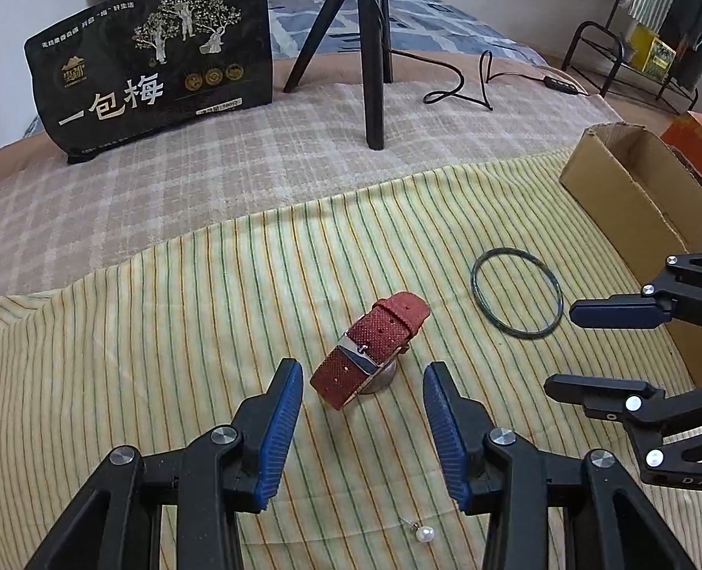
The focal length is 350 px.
**Question:** Now determine: the black snack bag at pixel <153, 60> or the red-strapped watch at pixel <371, 350>, which is farther from the camera?
**Answer:** black snack bag

**Question:** I want to know how far the yellow striped cloth at pixel <133, 354> is from the red-strapped watch at pixel <371, 350>. I need it in inches. Digits only.
**Answer:** 5.3

**Question:** Find the distance between the pearl earring at pixel <424, 534> and the camera. I need it in inches. Digits only.
**Answer:** 5.1

**Question:** Tell me the distance from the viewpoint to point <176, 179>. I need it in inches. Digits only.
**Answer:** 9.5

**Question:** how much farther is point <145, 227> compared to point <149, 464>
I need it in inches. Digits only.
**Answer:** 5.8

**Question:** Along the viewing direction, how far away is the yellow striped cloth at pixel <133, 354> (inches)? Digits only.
**Answer:** 6.5

**Question:** Quick one: point <544, 476> nearer the lens than point <61, 315>? (yes/no)
**Answer:** Yes

**Question:** Is point <210, 181> farther from the camera than point <351, 288>? (yes/no)
**Answer:** Yes

